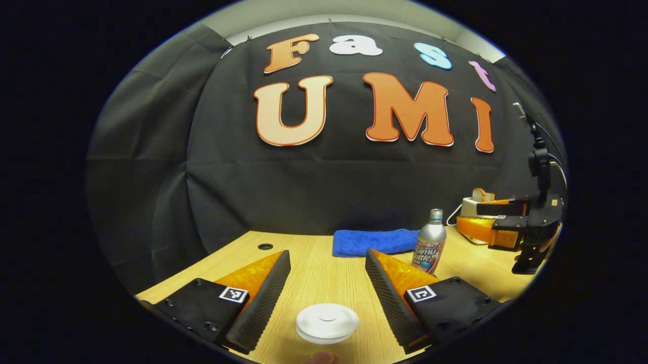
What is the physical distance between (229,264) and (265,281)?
389mm

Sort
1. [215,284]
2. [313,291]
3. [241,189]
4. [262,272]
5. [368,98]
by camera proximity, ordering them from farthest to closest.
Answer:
[241,189]
[368,98]
[313,291]
[262,272]
[215,284]

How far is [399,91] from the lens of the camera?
0.458m

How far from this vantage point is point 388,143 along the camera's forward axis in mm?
517

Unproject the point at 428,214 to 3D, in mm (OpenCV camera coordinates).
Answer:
(419, 134, 548)

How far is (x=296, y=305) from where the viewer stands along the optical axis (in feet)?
0.745

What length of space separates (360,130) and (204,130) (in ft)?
2.107

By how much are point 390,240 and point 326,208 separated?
0.266 m

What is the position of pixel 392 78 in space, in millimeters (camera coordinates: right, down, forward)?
(262, -471, 452)

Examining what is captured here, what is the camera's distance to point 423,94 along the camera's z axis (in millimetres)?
444

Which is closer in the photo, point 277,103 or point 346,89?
point 346,89

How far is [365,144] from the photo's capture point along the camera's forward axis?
1.741 ft

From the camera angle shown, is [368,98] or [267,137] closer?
[368,98]

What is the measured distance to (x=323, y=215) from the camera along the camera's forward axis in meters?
0.603

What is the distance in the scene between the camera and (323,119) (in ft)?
1.757

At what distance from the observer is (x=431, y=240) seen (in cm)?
23.1

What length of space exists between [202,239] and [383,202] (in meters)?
0.809

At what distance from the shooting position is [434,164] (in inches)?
19.94

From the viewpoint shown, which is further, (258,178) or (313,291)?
(258,178)

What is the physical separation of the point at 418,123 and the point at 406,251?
0.495 metres

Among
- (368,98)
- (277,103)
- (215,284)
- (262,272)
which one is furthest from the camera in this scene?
(277,103)

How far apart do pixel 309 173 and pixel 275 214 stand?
0.235 meters

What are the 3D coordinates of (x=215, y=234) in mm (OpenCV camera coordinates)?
(-491, 253, 580)
